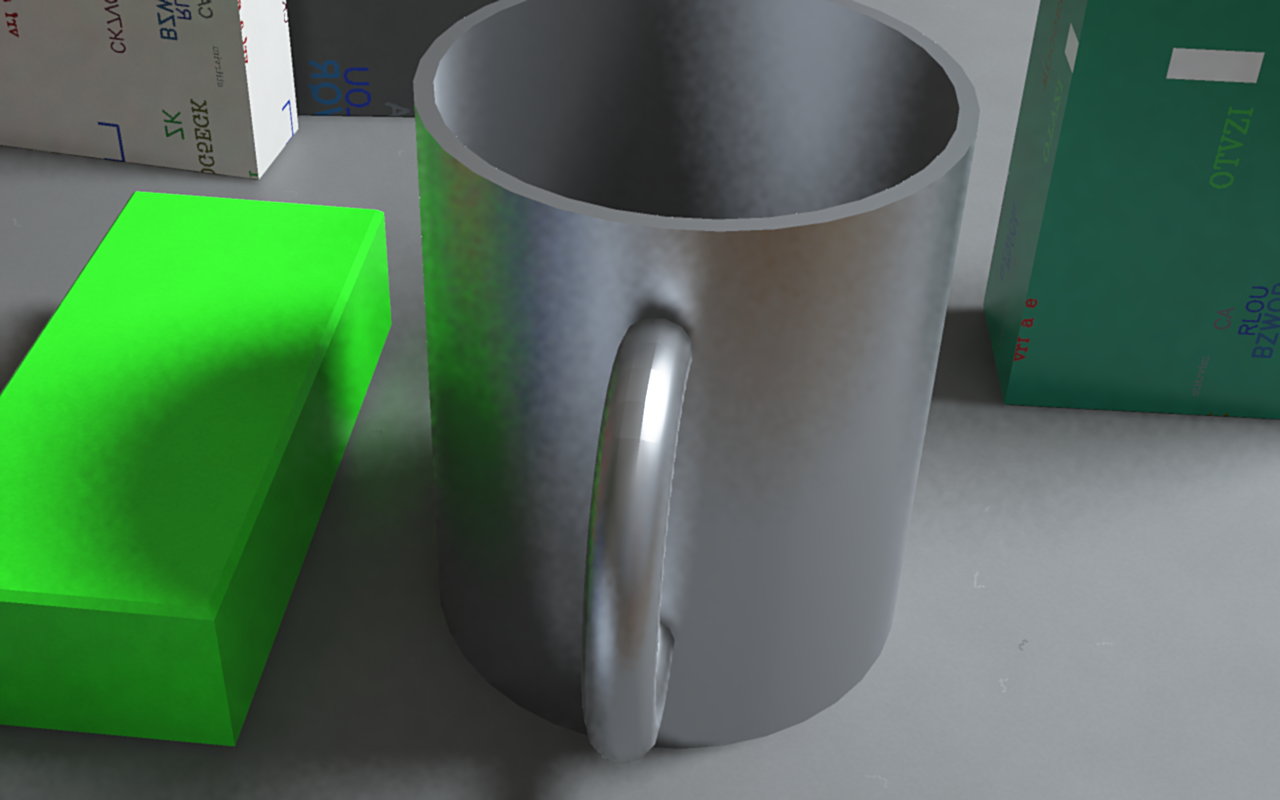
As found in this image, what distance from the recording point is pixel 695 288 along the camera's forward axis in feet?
0.733

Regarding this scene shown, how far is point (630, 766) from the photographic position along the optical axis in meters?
0.275

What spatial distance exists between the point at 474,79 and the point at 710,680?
0.340 feet

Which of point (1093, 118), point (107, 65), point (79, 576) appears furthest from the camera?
point (107, 65)

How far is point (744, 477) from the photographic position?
244mm

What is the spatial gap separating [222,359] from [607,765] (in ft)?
0.339

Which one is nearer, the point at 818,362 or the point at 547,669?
the point at 818,362

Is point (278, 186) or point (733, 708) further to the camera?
point (278, 186)

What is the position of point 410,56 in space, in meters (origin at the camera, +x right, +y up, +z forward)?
(-0.060, 0.090, 0.440)

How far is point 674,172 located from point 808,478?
80 mm

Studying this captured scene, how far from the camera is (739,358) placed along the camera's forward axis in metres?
0.231

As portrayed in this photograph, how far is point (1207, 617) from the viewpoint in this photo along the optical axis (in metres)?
0.307

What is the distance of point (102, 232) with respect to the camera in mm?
400

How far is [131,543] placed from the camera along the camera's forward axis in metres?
0.268

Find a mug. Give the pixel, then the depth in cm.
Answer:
(674,302), 22.5 cm

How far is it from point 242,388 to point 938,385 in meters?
0.149

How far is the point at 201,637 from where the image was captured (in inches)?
10.19

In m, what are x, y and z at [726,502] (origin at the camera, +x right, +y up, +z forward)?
(0.013, -0.015, 0.246)
